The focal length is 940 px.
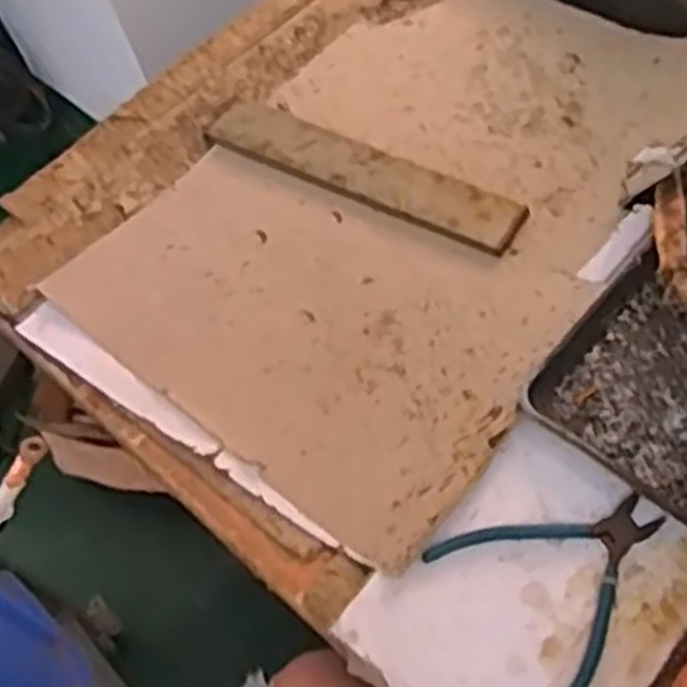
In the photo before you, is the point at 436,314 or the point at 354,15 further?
the point at 354,15

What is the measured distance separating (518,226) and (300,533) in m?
0.303

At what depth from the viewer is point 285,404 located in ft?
2.366

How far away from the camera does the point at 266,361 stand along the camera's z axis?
29.05 inches

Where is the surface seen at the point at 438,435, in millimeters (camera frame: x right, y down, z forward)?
(68, 66, 677)

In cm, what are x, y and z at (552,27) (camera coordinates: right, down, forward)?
(20.0, -30.4, 87.8)

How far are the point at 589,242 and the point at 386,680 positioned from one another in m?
0.369

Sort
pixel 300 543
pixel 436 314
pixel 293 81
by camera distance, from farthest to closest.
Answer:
pixel 293 81 > pixel 436 314 > pixel 300 543

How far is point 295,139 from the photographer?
855 mm

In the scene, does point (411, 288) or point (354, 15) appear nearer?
point (411, 288)

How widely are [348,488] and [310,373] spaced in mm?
102

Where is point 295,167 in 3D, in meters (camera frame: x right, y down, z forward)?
(-0.041, -0.157, 0.844)

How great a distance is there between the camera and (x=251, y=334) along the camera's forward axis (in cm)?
75.8

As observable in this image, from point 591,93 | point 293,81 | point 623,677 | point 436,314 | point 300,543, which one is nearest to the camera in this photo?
point 623,677

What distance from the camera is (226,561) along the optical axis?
5.055ft

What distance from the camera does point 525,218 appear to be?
30.23 inches

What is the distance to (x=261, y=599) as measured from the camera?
1.481 metres

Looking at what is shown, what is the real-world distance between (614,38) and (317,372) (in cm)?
42.4

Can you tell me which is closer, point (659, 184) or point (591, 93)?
point (659, 184)

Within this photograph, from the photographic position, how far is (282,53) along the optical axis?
93.1 centimetres

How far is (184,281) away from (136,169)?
146 mm

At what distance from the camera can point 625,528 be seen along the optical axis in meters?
0.592

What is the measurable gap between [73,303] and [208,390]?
0.153 metres
